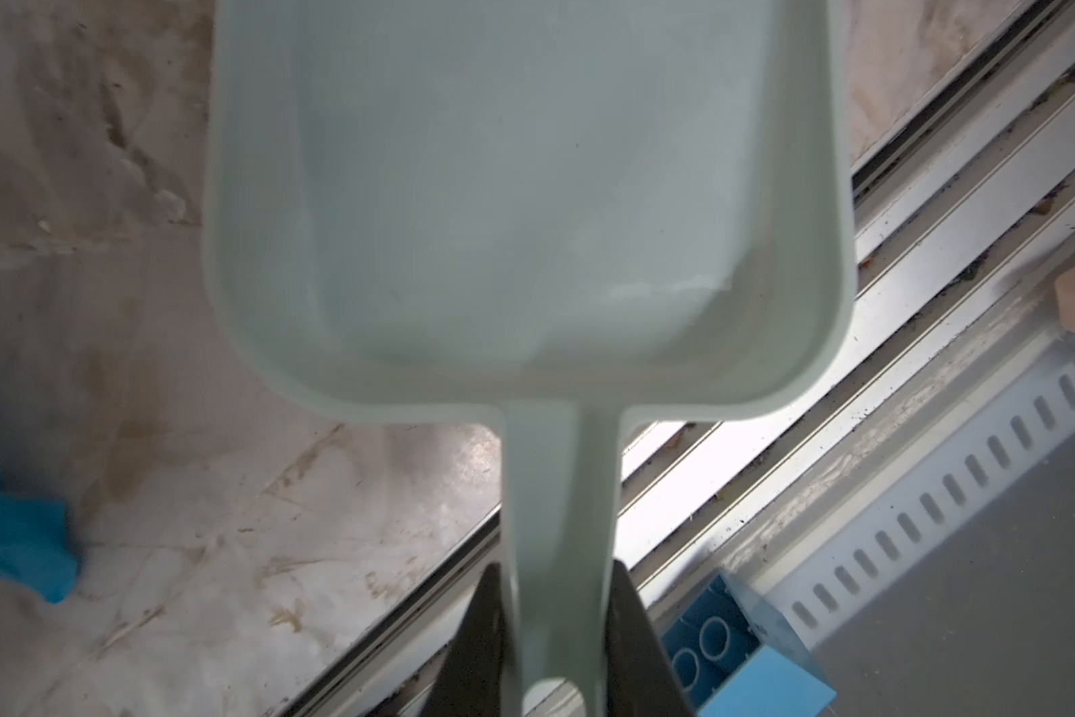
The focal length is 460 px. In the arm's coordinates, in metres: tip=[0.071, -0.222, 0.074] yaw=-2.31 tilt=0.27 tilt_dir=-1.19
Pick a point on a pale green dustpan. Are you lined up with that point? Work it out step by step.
Pale green dustpan: at (525, 149)
Where the gripper would land: (544, 598)
Error right in the image: about 0.000 m
Error up in the image: about 0.085 m
Image right, in the arm's axes = (cos(yaw), sin(yaw)) = (cos(-2.31), sin(-2.31)) = (-0.674, -0.739)
Image up, in the arm's axes = (-sin(yaw), cos(yaw)) = (0.739, -0.674)
Move = error right * image right + error up * image up = 0.000 * (-0.674, -0.739) + 0.085 * (0.739, -0.674) = (0.063, -0.057) m
New position = tip + move = (0.071, -0.222) + (0.063, -0.057) = (0.134, -0.279) m
Length of the move = sqrt(0.063^2 + (-0.057)^2) = 0.085 m
Lined up (within 0.02 m)? 0.085 >= 0.02, so no
